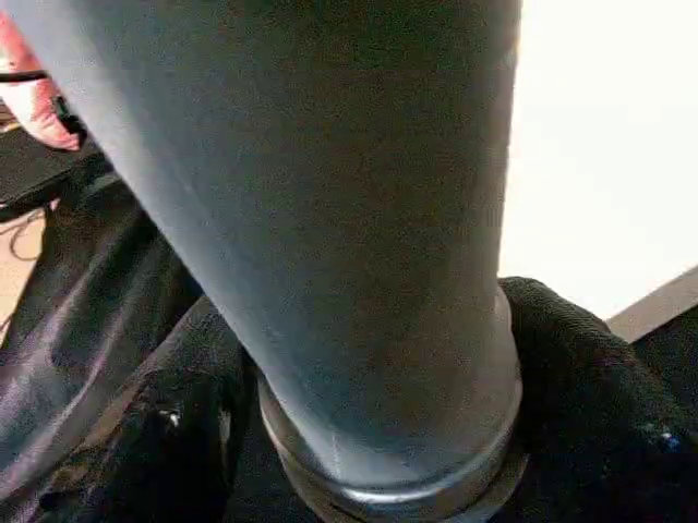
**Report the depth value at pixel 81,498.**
5.3 cm

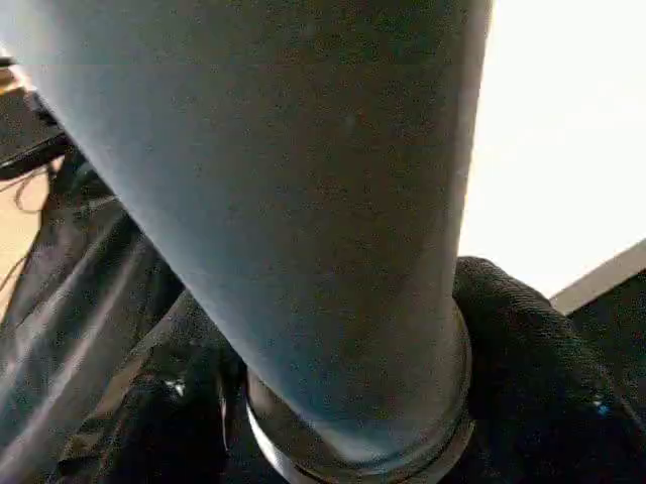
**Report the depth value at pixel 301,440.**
8.0 cm

